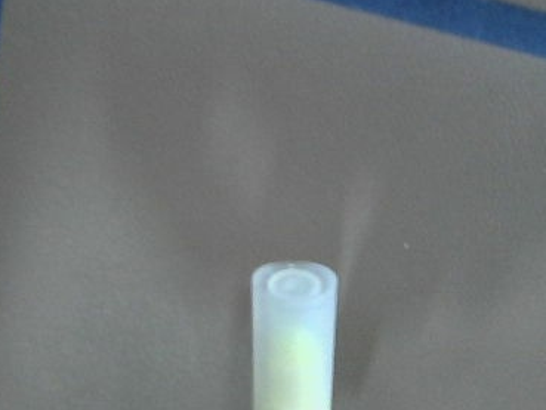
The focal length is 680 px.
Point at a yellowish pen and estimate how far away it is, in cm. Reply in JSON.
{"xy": [293, 293], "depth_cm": 15.2}
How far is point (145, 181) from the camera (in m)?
0.18
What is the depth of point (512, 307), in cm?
19.0
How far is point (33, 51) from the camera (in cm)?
17.4
